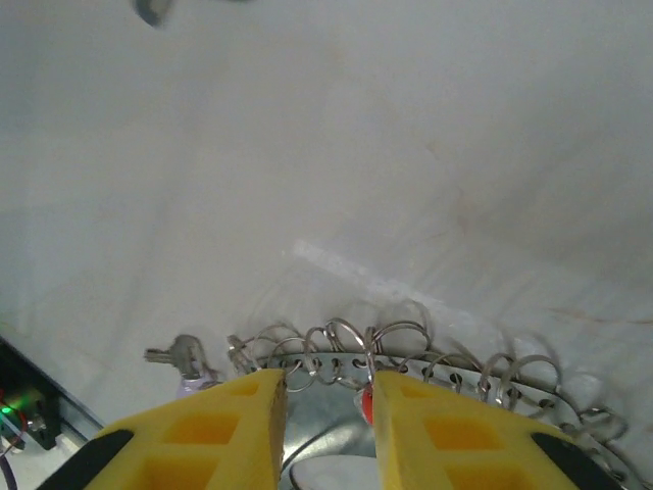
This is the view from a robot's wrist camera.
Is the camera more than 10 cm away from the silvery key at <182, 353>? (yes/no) Yes
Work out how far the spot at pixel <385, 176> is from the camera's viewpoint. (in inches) Approximately 5.4 in
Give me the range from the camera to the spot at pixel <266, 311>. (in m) Approximately 0.183 m
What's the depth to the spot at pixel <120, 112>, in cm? Approximately 19.6 cm
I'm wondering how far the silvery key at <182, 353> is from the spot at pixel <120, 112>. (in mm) Approximately 131 mm
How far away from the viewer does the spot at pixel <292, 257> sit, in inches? Approximately 6.6 in
